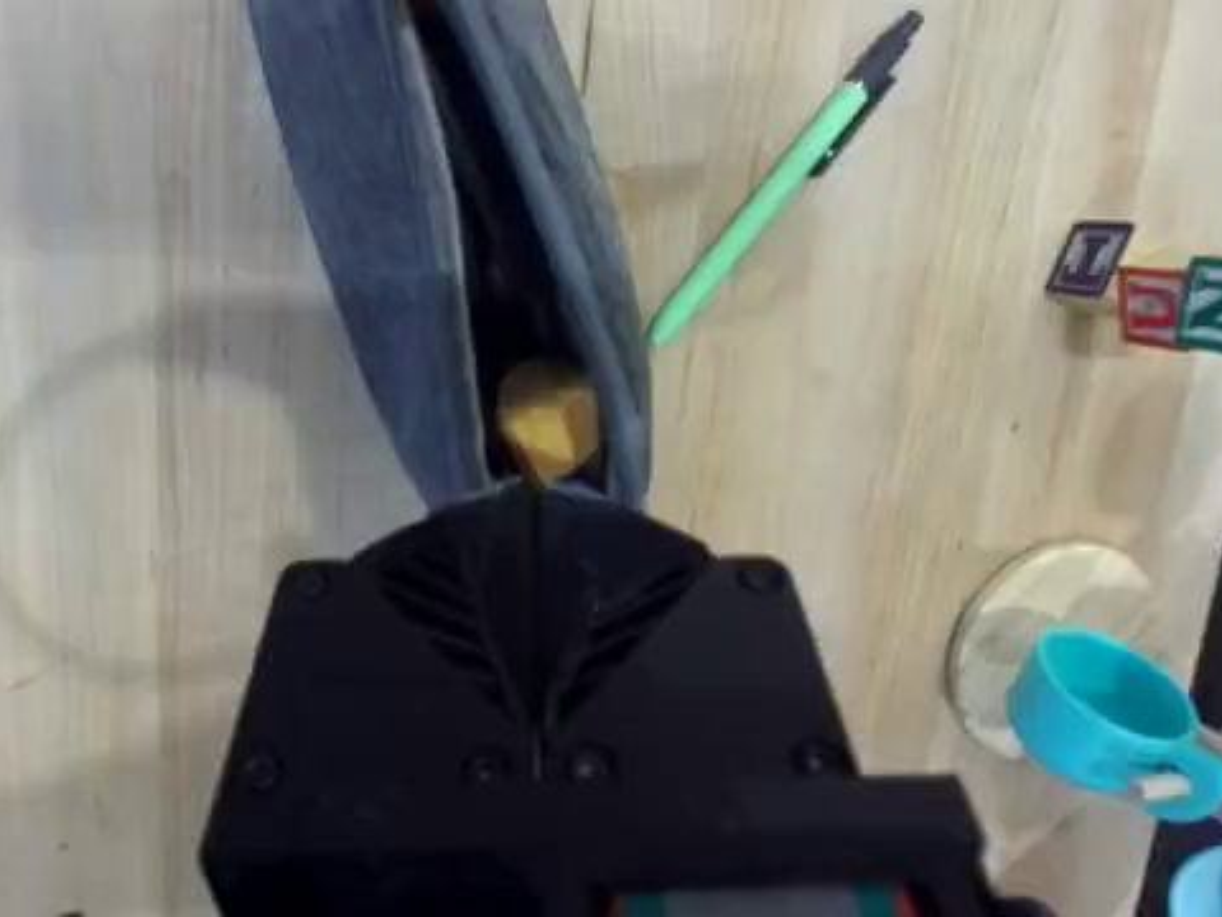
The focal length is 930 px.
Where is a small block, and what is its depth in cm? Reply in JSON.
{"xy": [1095, 240], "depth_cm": 35.1}
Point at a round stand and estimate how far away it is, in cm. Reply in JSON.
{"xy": [1073, 584], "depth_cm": 39.3}
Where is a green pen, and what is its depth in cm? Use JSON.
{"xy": [849, 105], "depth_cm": 32.4}
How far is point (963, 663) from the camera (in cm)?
39.1
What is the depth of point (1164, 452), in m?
0.399
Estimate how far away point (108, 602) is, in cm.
31.7
